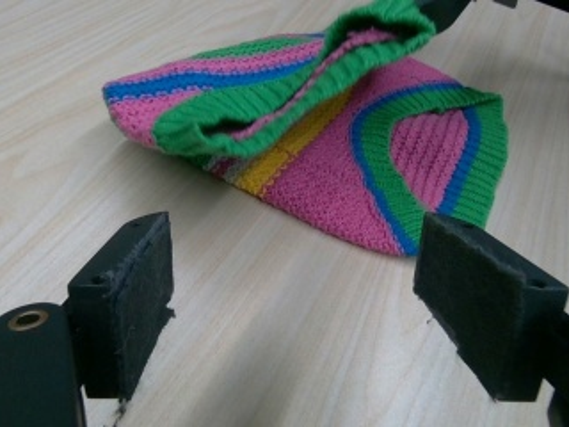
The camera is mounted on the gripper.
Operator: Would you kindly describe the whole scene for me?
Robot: A colourful knitted item in pink, green, blue and yellow lies on a pale wood-grain surface. Two black gripper jaws stand apart in the foreground, and part of another dark object reaches the fabric from the top right.
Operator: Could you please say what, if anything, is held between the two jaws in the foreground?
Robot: Nothing is held between the two foreground jaws; they are open and empty.
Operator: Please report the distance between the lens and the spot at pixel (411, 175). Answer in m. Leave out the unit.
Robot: 0.207
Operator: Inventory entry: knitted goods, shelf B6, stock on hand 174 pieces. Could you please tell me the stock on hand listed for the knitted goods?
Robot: The stock on hand is listed as 174 pieces.
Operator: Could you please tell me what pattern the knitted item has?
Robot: It has stripes and bands of pink, green, blue and yellow.
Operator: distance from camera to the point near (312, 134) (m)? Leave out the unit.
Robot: 0.211
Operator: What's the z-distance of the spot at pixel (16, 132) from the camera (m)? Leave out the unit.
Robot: 0.183
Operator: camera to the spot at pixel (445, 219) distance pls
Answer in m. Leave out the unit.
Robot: 0.095
